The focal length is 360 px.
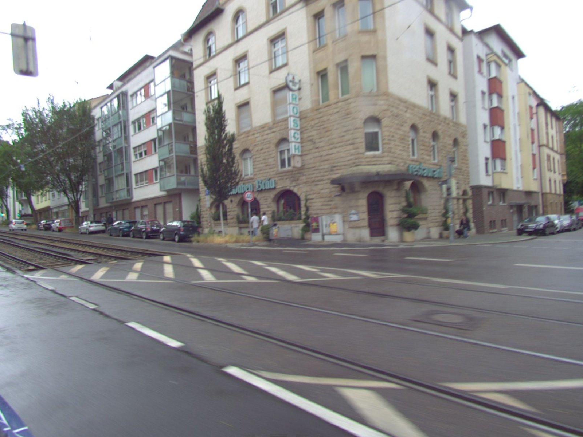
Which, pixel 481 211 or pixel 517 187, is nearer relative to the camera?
pixel 481 211

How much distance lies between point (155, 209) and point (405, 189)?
25612 millimetres

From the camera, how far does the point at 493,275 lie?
29.0ft

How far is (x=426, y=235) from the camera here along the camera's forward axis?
22.9 m

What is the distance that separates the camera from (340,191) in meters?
20.5

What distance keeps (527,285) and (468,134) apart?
27094 millimetres

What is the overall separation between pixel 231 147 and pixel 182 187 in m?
11.6

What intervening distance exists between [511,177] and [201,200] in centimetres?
2907

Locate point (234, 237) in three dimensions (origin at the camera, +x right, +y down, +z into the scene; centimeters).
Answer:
(-353, 112, 2220)

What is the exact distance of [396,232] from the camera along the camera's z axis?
19532 mm

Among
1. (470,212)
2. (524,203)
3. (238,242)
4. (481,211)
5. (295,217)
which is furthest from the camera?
(524,203)

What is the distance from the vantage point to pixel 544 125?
5198 cm

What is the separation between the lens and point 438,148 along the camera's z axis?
81.5 ft

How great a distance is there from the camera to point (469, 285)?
7517 millimetres

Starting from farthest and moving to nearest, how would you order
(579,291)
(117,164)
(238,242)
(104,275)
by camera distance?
(117,164), (238,242), (104,275), (579,291)

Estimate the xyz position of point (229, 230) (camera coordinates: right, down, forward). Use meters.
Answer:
(-4.79, 0.90, 27.65)

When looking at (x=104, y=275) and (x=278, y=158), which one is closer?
(x=104, y=275)

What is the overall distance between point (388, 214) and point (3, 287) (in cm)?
1651

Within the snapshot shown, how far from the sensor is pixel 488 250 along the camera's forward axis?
14.6 m

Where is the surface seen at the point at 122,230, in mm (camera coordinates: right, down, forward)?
(-14534, 1021, 30743)

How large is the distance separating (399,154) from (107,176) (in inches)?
1399

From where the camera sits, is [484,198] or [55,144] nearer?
[484,198]

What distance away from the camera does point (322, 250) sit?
17170mm
